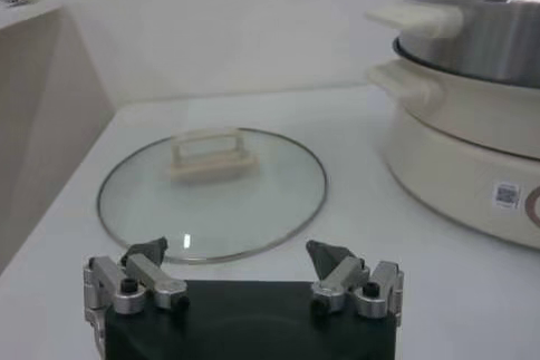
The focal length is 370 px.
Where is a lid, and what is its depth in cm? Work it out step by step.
Pixel: (220, 190)
Edges: (98, 211), (326, 180)
Size in the image = √((326 - 98)² + (211 - 180)²) = 230 px
Real size ≈ 27.1 cm
Depth = focal length · real size / size in the image = 370 · 27.1 / 230 = 43.6 cm
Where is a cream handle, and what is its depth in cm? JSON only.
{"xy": [426, 20], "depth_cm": 28.7}
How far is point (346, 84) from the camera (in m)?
0.707
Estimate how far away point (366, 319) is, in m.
0.139
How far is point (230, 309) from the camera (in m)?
0.145
